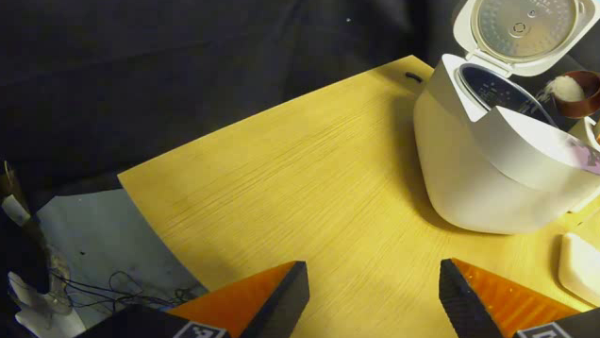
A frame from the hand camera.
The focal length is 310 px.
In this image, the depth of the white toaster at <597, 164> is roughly 226 mm.
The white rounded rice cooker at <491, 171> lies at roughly 271 mm from the camera.
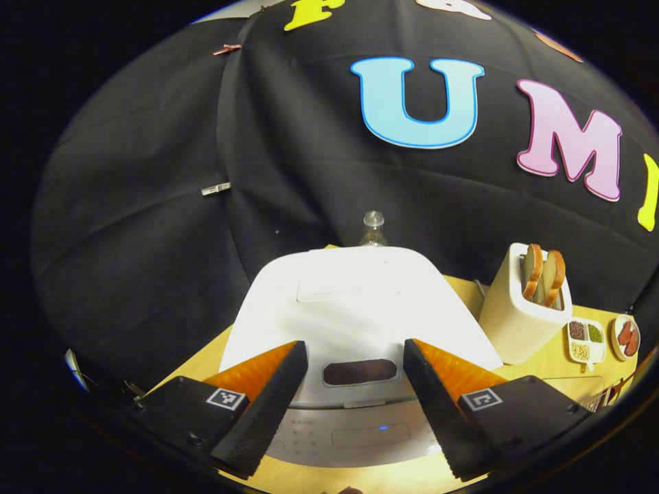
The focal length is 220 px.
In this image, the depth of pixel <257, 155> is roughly 657 mm.
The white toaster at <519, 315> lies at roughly 198 mm from the camera.
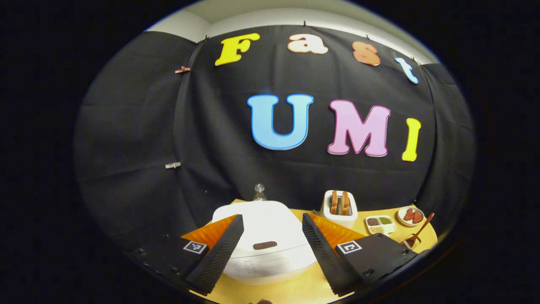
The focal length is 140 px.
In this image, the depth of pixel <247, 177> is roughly 703 mm.
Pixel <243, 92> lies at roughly 646 mm from the camera.
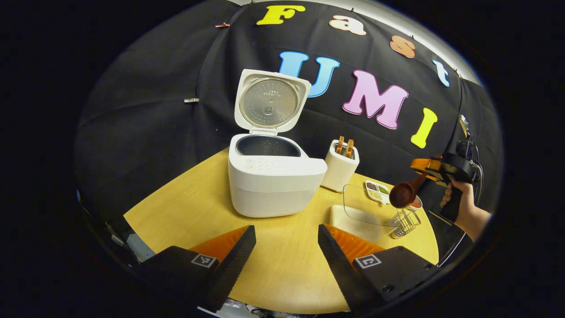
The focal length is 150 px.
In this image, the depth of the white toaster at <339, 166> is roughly 486 mm.
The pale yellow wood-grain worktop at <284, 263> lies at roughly 244 mm from the camera.
